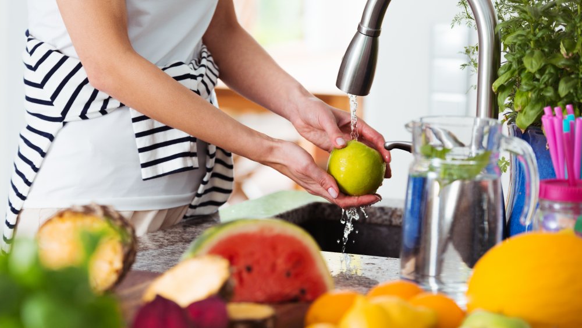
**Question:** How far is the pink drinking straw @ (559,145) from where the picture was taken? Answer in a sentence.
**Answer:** The pink drinking straw @ (559,145) is at a depth of 4.8 ft.

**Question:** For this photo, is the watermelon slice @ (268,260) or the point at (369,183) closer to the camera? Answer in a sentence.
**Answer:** In this photo, of the watermelon slice @ (268,260) and the point at (369,183), the one closer to the camera is the watermelon slice @ (268,260).

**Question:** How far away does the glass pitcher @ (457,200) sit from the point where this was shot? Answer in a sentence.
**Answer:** Looking through the camera, the glass pitcher @ (457,200) is about 4.7 ft away.

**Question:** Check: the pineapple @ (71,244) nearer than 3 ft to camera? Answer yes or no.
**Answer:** no

